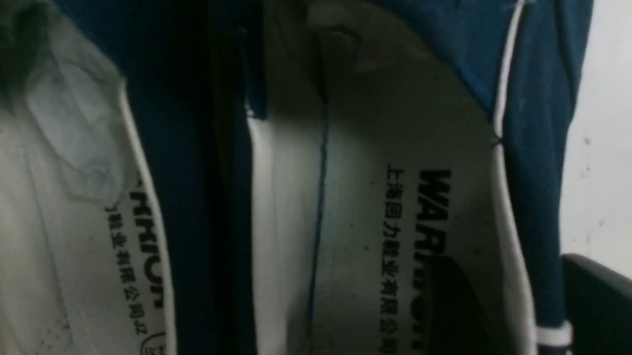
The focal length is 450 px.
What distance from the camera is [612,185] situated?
144 millimetres

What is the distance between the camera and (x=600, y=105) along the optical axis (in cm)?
14.3

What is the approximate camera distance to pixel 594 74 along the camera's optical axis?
14.2 centimetres

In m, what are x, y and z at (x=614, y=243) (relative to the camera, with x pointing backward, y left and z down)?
(-0.146, -0.097, 0.020)

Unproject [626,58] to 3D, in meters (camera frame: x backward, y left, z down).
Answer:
(-0.140, -0.097, -0.039)

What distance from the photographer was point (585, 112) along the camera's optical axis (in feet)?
0.470

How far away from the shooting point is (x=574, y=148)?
145 mm

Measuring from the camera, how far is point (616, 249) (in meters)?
0.146

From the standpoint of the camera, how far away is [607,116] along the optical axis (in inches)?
5.61

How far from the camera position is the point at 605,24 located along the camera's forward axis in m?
0.140

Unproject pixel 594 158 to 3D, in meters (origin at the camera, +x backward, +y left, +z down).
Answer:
(-0.144, -0.089, -0.008)

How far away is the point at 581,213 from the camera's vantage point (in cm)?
14.6
